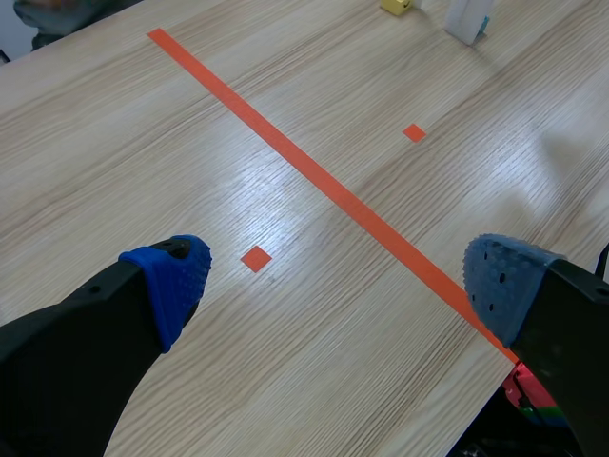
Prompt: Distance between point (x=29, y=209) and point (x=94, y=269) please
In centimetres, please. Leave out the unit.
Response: 9.8

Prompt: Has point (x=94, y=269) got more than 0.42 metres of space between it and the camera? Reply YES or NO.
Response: NO

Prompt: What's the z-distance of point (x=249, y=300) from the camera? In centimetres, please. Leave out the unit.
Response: 31.5

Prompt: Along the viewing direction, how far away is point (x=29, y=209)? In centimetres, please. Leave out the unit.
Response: 35.0

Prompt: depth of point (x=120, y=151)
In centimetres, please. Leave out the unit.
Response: 38.1

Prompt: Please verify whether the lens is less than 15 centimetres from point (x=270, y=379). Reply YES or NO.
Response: NO

